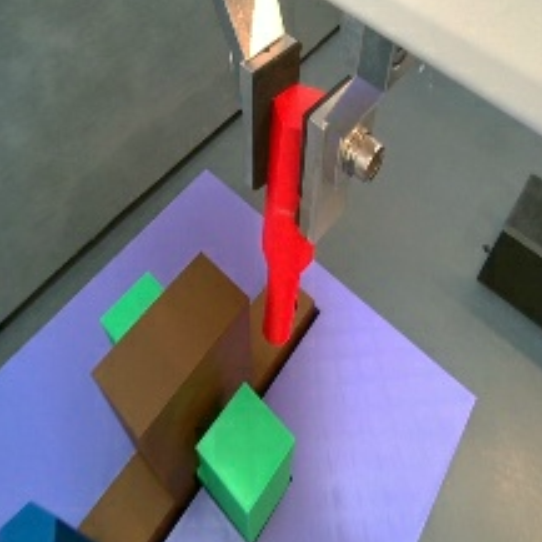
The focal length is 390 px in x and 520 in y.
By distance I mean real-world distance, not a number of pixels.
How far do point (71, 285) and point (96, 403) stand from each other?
0.134 metres

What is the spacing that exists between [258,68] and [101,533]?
6.81 inches

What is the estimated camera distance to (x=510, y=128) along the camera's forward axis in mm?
437

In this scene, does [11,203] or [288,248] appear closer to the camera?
[288,248]

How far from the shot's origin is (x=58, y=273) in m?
0.336

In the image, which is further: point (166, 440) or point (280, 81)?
point (166, 440)

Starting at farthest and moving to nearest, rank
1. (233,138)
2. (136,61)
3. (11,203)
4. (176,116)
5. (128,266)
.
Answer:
(233,138) → (176,116) → (136,61) → (11,203) → (128,266)

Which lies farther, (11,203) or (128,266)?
(11,203)

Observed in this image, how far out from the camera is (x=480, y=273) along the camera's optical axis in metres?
0.333

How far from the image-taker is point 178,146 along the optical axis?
0.393 m

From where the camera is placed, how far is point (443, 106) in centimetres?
45.5

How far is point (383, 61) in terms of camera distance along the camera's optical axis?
9.2 cm

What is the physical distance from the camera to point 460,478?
0.261 meters

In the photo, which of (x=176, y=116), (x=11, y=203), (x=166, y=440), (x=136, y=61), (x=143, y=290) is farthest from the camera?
(x=176, y=116)

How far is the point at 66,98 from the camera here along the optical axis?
0.333m

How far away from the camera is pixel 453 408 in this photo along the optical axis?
22.7cm

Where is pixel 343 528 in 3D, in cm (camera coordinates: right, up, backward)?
(3.7, -9.8, -19.8)

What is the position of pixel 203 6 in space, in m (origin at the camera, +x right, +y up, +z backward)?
(-0.071, 0.208, -0.406)

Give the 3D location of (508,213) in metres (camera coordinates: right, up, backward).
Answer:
(0.229, 0.042, -0.376)

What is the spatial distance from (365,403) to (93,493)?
15.3 centimetres

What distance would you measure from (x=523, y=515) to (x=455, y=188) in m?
0.229

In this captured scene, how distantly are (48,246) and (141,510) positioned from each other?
21.1 cm

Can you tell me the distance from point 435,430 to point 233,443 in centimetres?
12.4
